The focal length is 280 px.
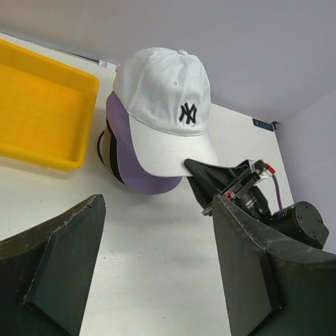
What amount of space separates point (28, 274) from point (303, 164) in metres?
1.057

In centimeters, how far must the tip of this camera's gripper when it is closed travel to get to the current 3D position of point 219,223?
3.7

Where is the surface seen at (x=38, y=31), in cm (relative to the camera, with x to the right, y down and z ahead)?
(-32.3, -34.1, 68.4)

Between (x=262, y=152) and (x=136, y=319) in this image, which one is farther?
(x=262, y=152)

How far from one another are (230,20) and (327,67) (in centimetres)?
37.2

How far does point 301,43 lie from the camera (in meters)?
0.761

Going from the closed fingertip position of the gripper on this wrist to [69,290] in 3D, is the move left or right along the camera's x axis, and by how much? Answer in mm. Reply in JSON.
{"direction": "left", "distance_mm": 30}

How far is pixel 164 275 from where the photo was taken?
60.7cm

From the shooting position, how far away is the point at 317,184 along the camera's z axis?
928 mm

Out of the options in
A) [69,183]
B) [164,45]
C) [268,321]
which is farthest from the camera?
[164,45]

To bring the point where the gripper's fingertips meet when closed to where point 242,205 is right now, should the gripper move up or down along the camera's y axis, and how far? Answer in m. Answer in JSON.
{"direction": "down", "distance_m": 0.042}

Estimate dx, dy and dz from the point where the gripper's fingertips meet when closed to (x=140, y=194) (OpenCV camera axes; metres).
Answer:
(-0.059, 0.045, 0.511)

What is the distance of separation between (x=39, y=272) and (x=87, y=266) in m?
0.046

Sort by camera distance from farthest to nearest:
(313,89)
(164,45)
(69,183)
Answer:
(313,89) > (164,45) > (69,183)

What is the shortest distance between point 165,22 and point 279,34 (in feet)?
1.012

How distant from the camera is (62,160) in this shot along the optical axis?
0.533 m

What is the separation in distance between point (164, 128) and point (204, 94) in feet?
0.344

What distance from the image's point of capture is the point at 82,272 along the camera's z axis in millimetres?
113

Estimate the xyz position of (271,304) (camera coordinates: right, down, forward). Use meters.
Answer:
(0.024, 0.032, 0.064)

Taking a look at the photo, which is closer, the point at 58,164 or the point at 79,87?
the point at 58,164

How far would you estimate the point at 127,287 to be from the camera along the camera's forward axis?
1.827 ft

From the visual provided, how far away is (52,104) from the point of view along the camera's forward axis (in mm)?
635

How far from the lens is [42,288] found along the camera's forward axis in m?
0.078

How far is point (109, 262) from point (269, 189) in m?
0.588

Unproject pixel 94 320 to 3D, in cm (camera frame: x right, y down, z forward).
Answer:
(-13.7, 28.3, 50.3)

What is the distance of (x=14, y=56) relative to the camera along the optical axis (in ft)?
1.967

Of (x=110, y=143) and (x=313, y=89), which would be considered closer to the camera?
(x=110, y=143)
